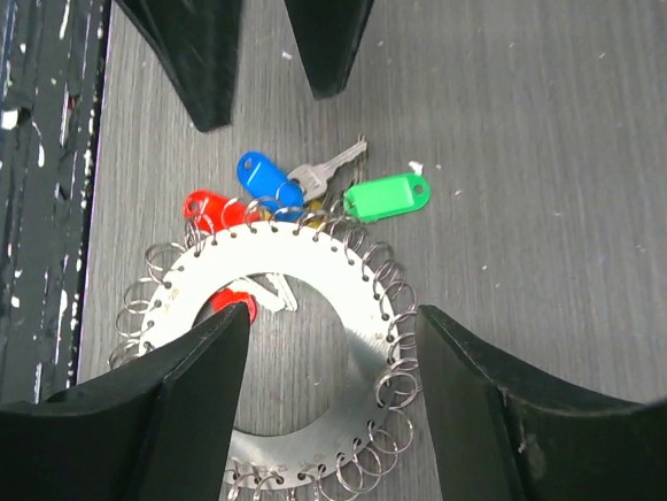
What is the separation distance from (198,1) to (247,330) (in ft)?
0.32

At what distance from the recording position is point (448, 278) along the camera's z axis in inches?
9.72

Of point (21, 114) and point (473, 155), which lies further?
point (21, 114)

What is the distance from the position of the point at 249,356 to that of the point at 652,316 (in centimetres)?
21.8

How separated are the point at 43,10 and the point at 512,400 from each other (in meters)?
0.36

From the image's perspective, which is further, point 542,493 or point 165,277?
point 165,277

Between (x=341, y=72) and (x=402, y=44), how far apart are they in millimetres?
120

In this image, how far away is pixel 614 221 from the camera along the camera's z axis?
9.74 inches

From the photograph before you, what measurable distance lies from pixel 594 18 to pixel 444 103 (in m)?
0.11

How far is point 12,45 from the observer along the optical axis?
0.949ft

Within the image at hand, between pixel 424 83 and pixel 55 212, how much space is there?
0.762 ft

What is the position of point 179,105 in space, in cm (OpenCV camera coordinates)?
(-9.4, -8.8, 27.6)

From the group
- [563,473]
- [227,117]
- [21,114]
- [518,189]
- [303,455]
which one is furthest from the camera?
[21,114]

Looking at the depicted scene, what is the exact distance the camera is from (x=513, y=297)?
0.797ft

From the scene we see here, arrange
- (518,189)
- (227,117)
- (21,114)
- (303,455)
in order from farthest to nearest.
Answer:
(21,114) → (518,189) → (303,455) → (227,117)

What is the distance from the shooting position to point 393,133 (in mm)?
265

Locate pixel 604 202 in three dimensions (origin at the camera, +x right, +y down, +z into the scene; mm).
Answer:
(152, -27, 250)

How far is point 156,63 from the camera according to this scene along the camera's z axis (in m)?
0.28

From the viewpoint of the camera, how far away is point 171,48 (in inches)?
5.30

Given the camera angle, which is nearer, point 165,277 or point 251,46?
point 165,277

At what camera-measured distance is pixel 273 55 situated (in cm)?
27.9

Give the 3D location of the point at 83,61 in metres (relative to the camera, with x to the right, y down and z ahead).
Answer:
(-0.158, -0.119, 0.286)

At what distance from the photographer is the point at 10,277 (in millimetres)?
261
